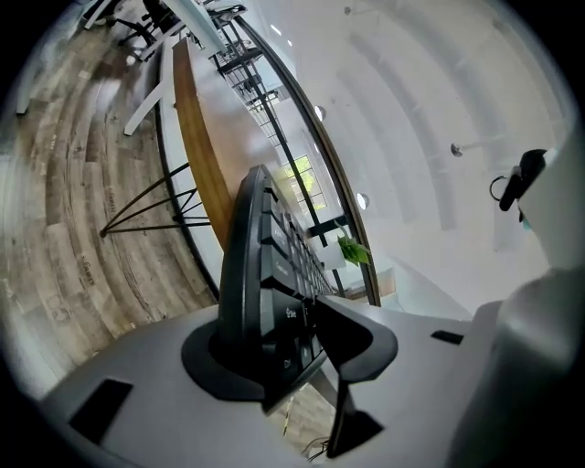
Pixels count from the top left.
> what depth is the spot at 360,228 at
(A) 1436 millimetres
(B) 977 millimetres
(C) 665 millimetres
C
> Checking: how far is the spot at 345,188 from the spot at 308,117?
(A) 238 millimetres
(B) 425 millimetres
B
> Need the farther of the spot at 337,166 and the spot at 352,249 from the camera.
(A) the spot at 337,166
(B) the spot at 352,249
A
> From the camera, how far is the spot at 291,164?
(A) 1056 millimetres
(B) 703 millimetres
B
